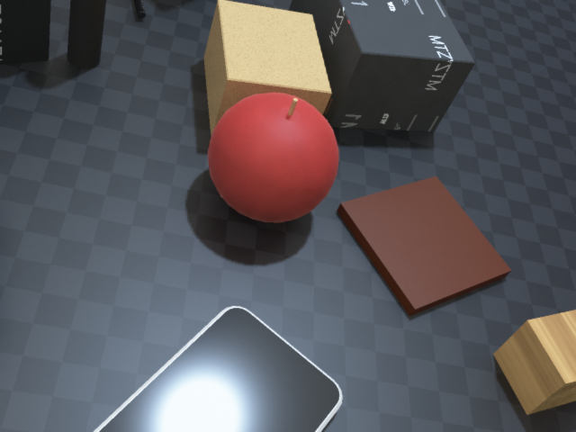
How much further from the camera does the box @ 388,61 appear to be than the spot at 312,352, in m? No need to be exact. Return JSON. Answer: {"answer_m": 0.08}
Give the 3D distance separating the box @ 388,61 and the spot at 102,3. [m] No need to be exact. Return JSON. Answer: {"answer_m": 0.18}
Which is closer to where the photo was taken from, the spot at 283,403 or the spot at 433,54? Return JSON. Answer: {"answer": "spot at 283,403"}
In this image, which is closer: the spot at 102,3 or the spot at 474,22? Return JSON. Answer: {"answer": "spot at 102,3"}
